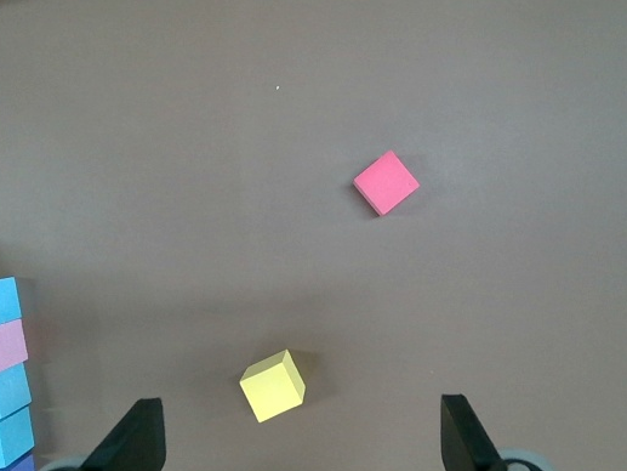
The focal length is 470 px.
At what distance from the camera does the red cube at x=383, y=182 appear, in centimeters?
roughly 58.4 cm
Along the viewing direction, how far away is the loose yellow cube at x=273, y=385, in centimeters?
roughly 60.1 cm
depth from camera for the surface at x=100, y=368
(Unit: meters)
roughly 0.681 m
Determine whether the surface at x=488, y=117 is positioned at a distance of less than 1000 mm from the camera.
yes
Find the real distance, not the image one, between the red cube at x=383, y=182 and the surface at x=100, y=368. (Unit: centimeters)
roughly 47.9 cm
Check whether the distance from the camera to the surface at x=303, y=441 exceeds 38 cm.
yes
